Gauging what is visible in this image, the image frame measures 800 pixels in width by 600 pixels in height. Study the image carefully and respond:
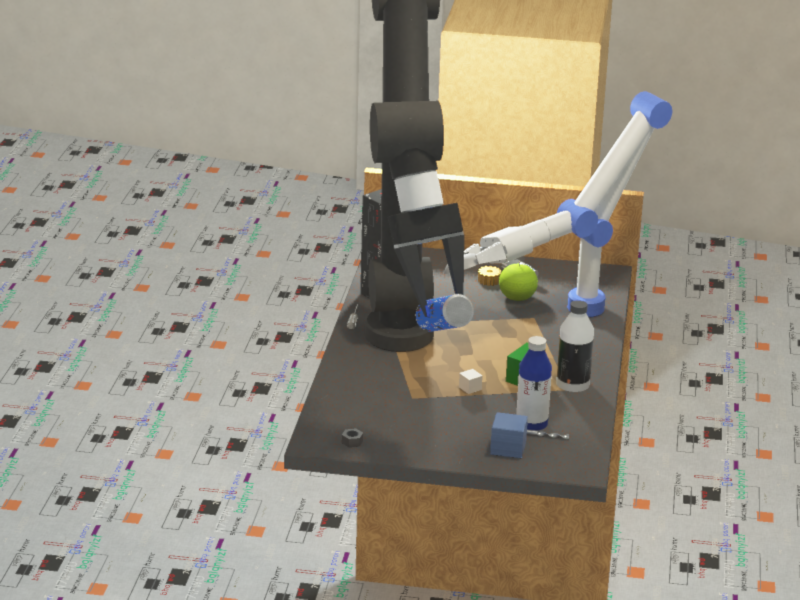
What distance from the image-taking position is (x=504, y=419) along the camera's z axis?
11.295 feet

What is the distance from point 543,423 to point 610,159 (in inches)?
22.31

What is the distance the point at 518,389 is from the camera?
3508mm

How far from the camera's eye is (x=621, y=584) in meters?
4.583

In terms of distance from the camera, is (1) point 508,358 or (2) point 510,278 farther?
(2) point 510,278

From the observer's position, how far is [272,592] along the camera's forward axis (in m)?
4.517

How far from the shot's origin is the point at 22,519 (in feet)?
15.586

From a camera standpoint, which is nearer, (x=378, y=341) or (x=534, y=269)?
(x=378, y=341)

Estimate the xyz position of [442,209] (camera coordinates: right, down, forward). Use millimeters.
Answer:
(69, -147, 3306)

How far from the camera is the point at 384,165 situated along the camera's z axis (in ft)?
12.021

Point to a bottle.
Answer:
(575, 349)

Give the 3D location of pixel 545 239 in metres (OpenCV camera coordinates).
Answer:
(0.269, -0.112, 3.759)

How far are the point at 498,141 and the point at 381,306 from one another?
1182 millimetres

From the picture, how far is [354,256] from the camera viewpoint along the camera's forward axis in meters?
6.075

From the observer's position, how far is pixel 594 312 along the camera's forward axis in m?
3.903

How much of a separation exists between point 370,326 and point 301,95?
2852 mm

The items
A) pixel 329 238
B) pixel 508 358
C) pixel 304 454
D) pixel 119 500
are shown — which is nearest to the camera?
pixel 304 454

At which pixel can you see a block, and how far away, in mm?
[470,381], 3617 mm

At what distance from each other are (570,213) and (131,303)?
2.259 metres
